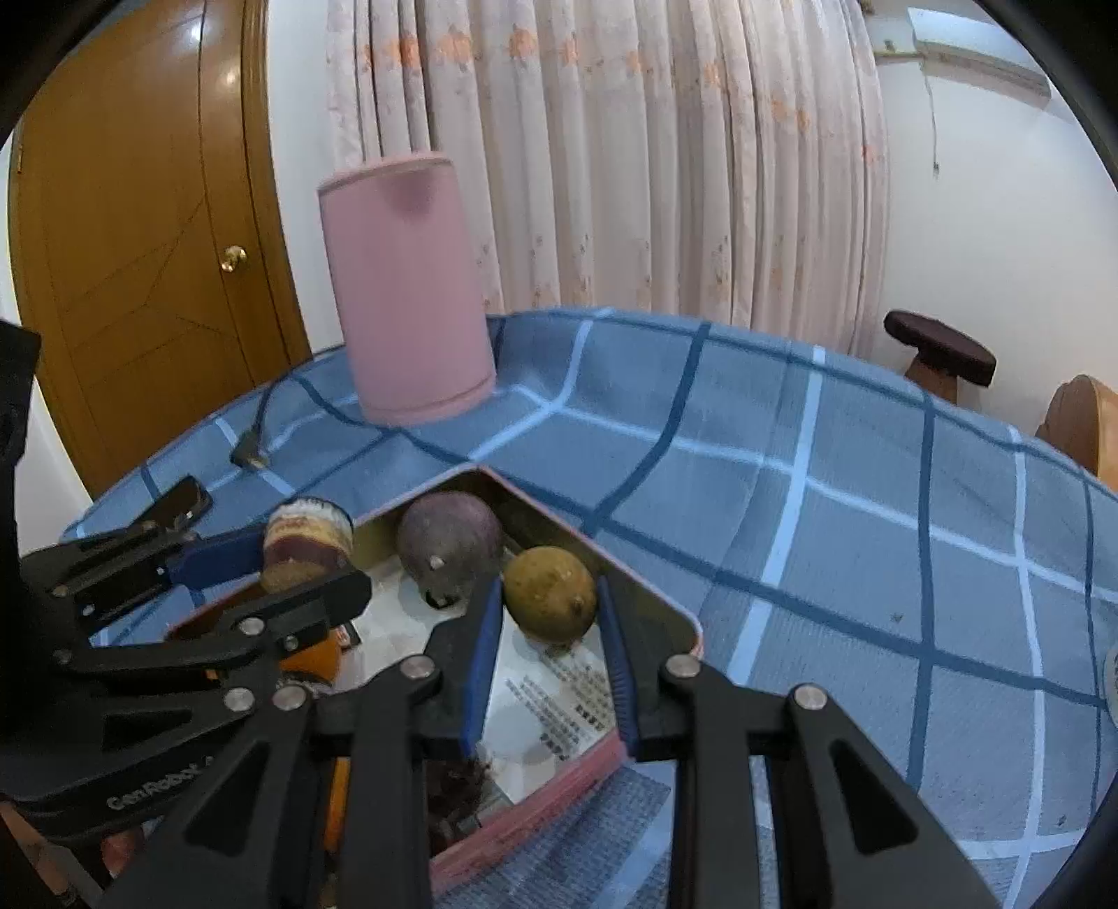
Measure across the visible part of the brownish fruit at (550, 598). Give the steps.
Real size ≈ 2.8 cm
Edge pixels: (545, 546), (555, 643)
Size in pixels = √((555 - 545)² + (643 - 546)²) = 98 px
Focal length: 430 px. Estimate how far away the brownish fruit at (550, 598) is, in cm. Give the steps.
Distance from the camera = focal length · real size / size in pixels = 430 · 2.8 / 98 = 12.3 cm
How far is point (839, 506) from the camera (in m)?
0.230
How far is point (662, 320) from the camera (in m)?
0.359
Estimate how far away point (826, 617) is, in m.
0.172
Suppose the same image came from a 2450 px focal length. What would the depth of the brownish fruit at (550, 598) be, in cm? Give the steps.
Distance from the camera = focal length · real size / size in pixels = 2450 · 2.8 / 98 = 70.0 cm
